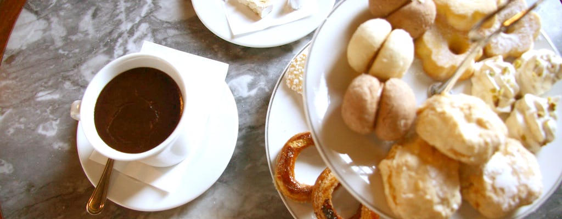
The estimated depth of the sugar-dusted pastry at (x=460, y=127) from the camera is 286 millimeters.
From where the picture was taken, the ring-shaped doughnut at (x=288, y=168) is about 425 millimeters away.
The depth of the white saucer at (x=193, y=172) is 431 millimeters.
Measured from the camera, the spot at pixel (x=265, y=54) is 503 millimeters away.
